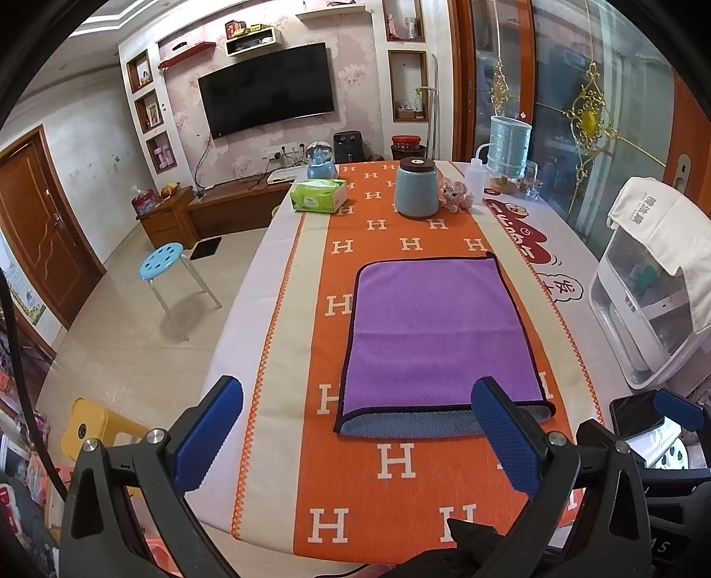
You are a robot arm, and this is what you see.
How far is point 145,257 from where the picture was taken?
2.2 m.
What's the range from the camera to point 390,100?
1.7 m.
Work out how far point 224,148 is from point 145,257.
1.4 m.
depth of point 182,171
2.0 m.
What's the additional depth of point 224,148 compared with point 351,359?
1.6 m.
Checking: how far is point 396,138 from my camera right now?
1.7 m.
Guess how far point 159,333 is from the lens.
1.5 m.
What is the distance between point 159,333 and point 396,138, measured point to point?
2.1 m.
